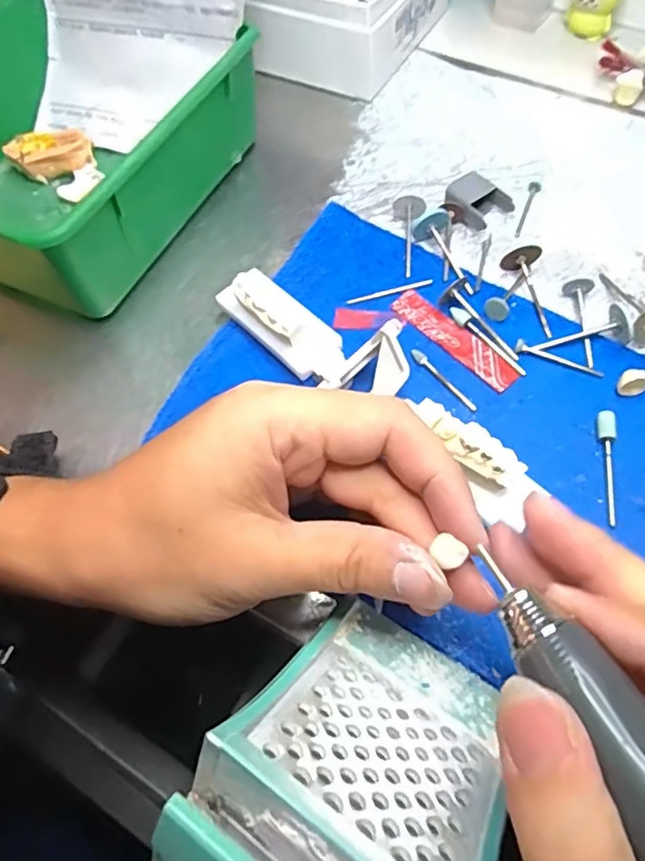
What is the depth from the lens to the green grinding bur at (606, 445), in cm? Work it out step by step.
Edges: (609, 410), (609, 527)
Real size across the line of sight ≈ 4.8 cm
Apparent size = 527 − 410 = 117 px
Focal length ≈ 590 px
Distance = focal length × real size / apparent size = 590 × 4.8 / 117 = 24.2 cm
